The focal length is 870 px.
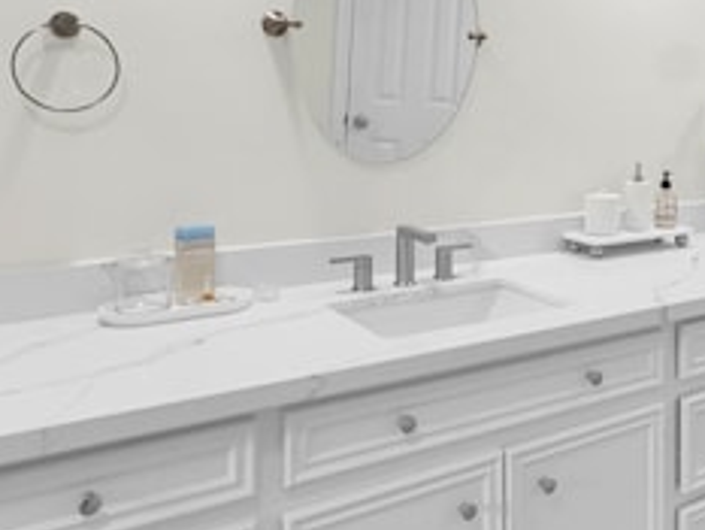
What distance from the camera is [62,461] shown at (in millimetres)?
1335

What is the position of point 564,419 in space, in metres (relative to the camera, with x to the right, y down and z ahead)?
(0.43, 0.31, 1.72)

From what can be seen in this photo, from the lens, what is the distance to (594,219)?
2.40 metres

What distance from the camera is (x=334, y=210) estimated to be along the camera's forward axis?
2.18 metres

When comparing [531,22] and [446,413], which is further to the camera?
[531,22]

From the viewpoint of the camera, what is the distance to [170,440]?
139cm

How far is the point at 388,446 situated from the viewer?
155 cm

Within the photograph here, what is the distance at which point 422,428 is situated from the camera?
5.17ft

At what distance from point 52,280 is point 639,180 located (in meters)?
1.60

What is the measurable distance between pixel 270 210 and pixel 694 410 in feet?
3.54

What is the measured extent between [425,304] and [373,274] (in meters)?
0.17

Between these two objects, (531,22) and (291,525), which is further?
(531,22)

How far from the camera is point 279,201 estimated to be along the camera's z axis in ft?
6.98

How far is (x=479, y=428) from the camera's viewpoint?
5.34 ft

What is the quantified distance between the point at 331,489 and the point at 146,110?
3.07 ft

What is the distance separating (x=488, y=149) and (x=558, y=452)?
0.95 m

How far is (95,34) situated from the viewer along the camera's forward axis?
194 cm

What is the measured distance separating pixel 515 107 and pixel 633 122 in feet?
1.52

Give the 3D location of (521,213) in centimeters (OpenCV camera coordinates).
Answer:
(49, -15, 244)

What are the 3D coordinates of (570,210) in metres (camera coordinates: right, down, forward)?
(0.65, -0.16, 2.51)
